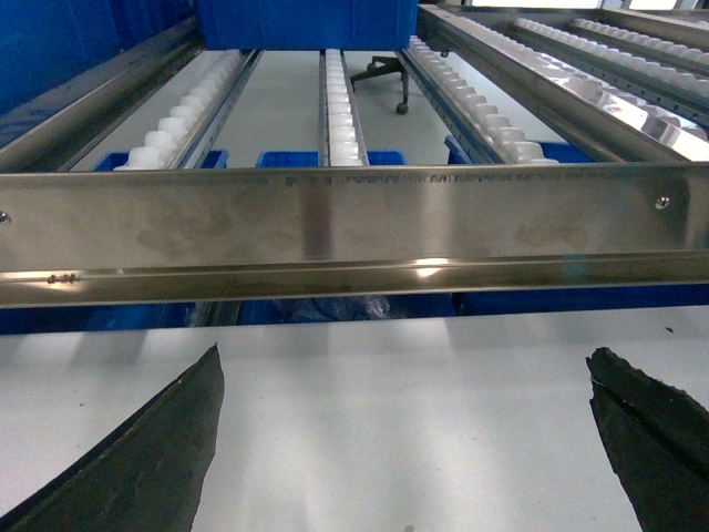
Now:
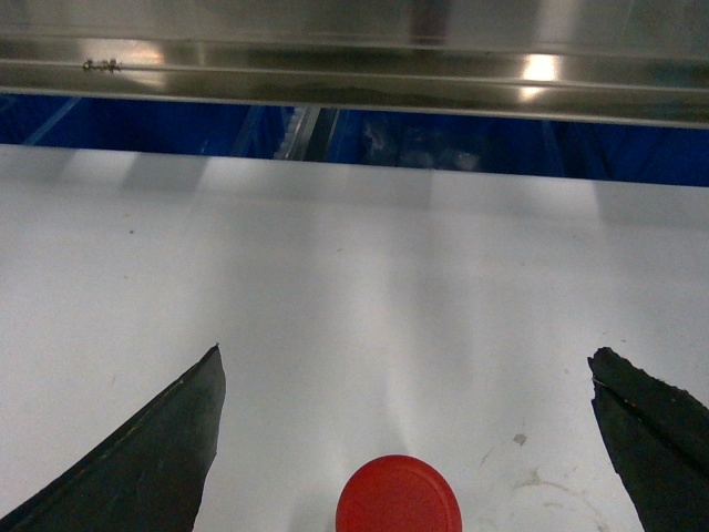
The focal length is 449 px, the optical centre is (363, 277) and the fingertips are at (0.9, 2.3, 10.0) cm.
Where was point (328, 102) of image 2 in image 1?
[241, 295]
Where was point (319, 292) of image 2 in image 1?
[247, 434]
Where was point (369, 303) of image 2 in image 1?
[286, 438]
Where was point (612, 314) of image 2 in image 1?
[465, 419]
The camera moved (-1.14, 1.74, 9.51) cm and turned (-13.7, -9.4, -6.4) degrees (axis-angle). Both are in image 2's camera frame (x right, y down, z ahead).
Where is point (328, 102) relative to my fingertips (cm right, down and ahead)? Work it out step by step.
Same point in image 1: (241, 295)
Lens distortion: small
Corrected for the turn = (241, 295) rotated by (13.7, 9.4, 6.4) degrees = (321, 178)
Disparity in y = 178 − 102 = 76 px
Pixels from centre = 178 − 277 = -99 px
Depth = (focal length × move down − pixels from centre × move ahead) ÷ disparity = (449 × 1.74 − (-99) × 9.51) ÷ 76 = (781.26 − (-941.49)) ÷ 76 = 1722.75 ÷ 76 = 22.7 cm
Right of the camera = (x − centre x) × depth ÷ focal length = (328 − 363) × 22.7 ÷ 449 = -1.8 cm
Down from the camera = (y − centre y) × depth ÷ focal length = (102 − 277) × 22.7 ÷ 449 = -8.8 cm
From the fingertips = (right, down, depth) − fingertips = (-1.8, -8.8, 22.7) − (0.9, 2.3, 10.0) = (-2.7, -11.1, 12.7) cm
If I closed now, would that point be between the fingertips? no
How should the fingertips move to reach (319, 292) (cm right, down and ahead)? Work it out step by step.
Same point in image 1: (247, 434)
Lens distortion: small, but the shift is too small to rely on once the turn is undone
Depth by eye ≈ 25.8 cm
Right of the camera = (x − centre x) × depth ÷ focal length = (319 − 363) × 25.8 ÷ 449 = -2.5 cm
Down from the camera = (y − centre y) × depth ÷ focal length = (292 − 277) × 25.8 ÷ 449 = 0.9 cm
From the fingertips = (right, down, depth) − fingertips = (-2.5, 0.9, 25.8) − (0.9, 2.3, 10.0) = (-3.4, -1.4, 15.8) cm
If I closed now, would that point be between the fingertips? no
